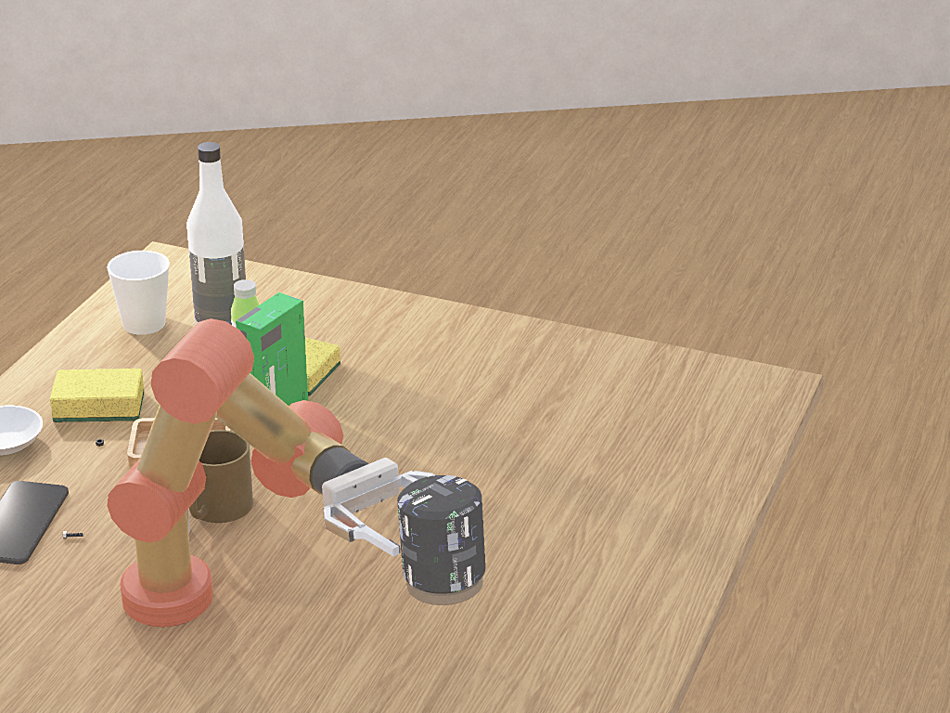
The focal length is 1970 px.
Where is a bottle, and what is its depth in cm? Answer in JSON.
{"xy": [214, 241], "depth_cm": 269.0}
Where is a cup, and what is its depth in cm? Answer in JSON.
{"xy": [140, 290], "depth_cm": 277.1}
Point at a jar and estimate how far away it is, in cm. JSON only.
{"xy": [442, 539], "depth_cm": 205.3}
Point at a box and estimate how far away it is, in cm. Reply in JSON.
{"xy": [278, 346], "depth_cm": 256.0}
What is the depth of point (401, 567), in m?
2.36
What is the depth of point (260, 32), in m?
5.24
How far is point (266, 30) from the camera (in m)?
5.24
